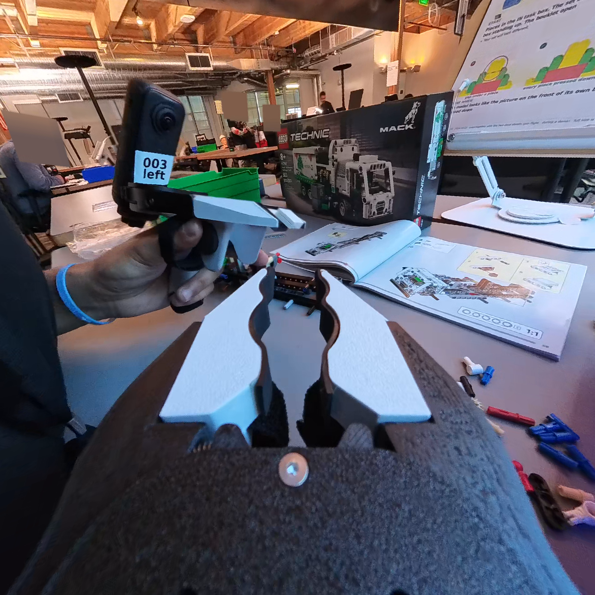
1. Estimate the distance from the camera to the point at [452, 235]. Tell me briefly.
Maybe 0.404 m.
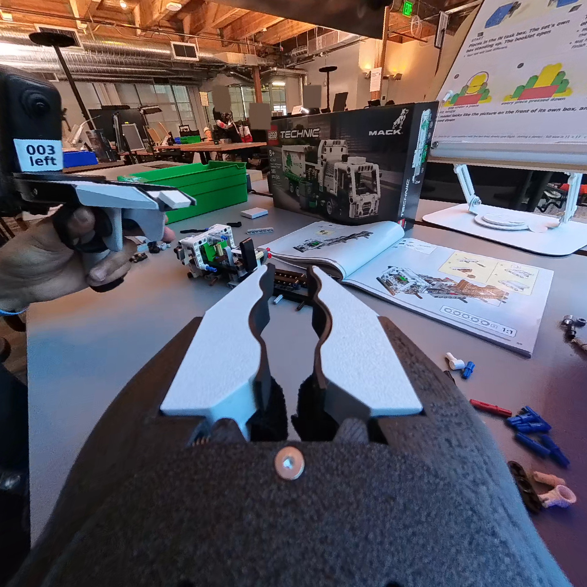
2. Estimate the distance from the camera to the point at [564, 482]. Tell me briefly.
Maybe 0.133 m.
